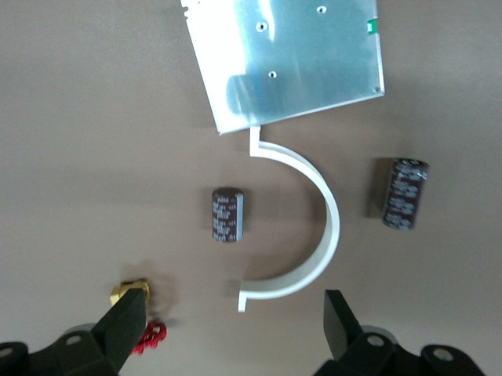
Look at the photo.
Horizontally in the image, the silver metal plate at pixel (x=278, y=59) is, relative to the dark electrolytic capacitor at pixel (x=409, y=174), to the left.
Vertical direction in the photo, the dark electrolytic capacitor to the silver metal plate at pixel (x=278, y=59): up.
